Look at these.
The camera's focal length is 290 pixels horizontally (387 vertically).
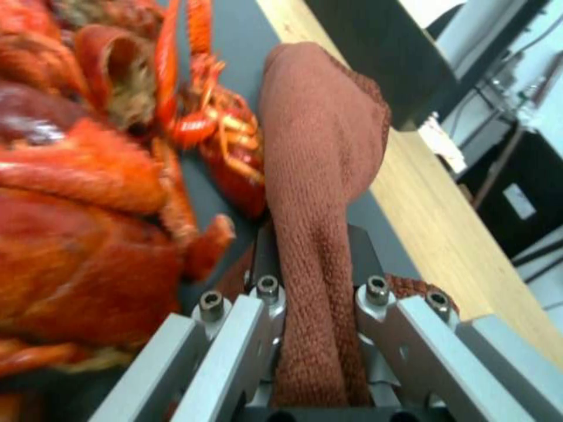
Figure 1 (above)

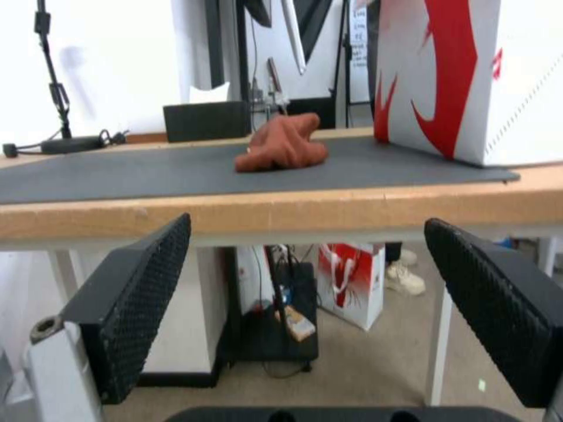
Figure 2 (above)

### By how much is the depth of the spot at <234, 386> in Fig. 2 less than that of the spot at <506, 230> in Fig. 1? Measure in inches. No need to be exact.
34

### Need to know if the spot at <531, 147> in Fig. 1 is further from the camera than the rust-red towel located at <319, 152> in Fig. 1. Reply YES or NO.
YES.

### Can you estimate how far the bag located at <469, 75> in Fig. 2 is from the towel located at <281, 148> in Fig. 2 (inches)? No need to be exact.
8

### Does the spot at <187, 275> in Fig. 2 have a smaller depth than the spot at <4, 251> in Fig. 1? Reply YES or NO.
NO.

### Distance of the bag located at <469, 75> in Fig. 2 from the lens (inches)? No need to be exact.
12

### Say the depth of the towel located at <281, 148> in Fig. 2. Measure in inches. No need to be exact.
14

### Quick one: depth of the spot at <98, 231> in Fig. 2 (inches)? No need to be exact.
11

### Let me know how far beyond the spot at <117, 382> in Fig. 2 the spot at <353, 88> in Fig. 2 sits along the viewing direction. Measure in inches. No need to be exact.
102

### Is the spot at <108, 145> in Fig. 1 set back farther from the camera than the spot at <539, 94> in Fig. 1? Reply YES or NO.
NO.

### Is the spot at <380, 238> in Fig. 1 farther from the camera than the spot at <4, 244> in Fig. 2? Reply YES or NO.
NO.

